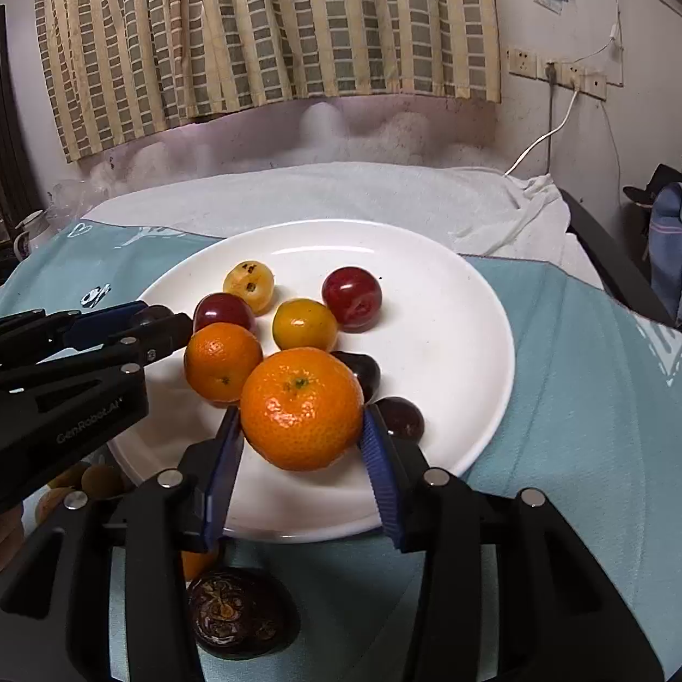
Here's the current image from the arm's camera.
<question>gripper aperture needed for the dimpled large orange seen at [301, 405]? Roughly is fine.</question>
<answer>4 cm</answer>
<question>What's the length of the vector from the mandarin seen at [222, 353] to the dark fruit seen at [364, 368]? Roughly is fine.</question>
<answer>7 cm</answer>
